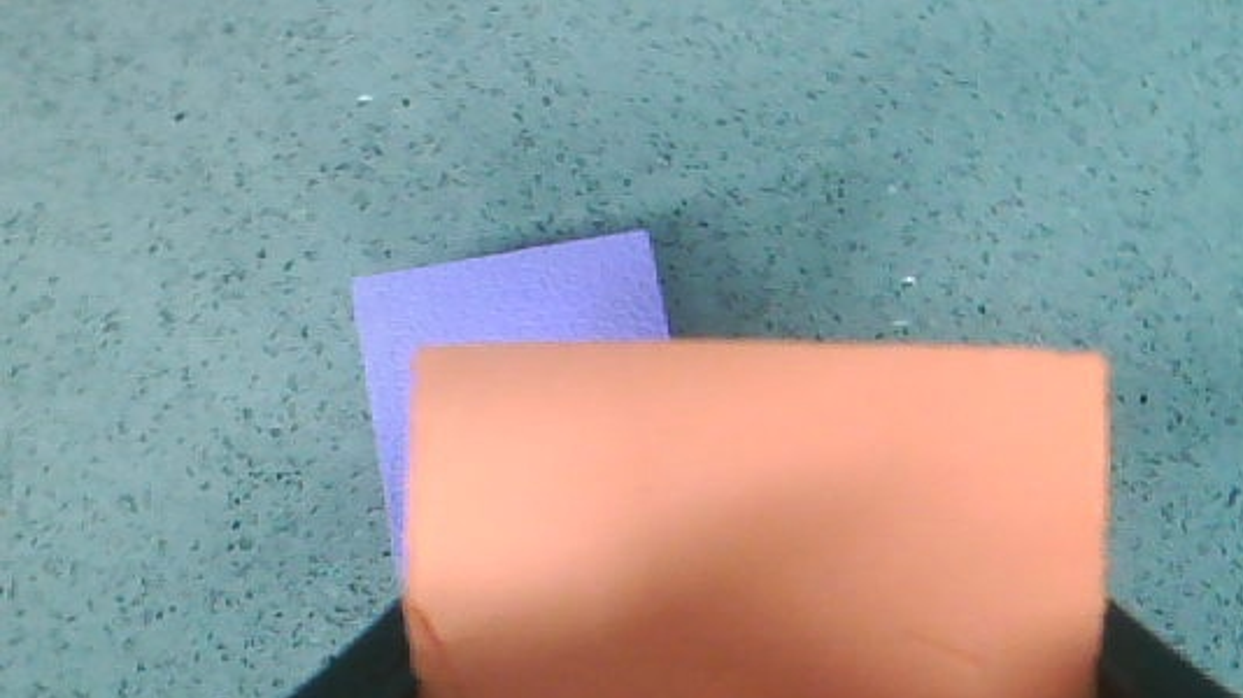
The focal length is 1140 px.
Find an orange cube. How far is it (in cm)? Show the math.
Pixel: (757, 608)
Edge pixels: (415, 670), (1094, 674)
Apparent size = √((1094 − 415)² + (674 − 670)²) = 679 px
Actual size ≈ 5.8 cm
Distance = focal length × actual size ÷ apparent size = 1140 × 5.8 ÷ 679 = 9.7 cm
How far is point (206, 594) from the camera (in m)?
0.274
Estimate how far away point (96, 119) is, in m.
0.294
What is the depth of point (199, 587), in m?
0.274
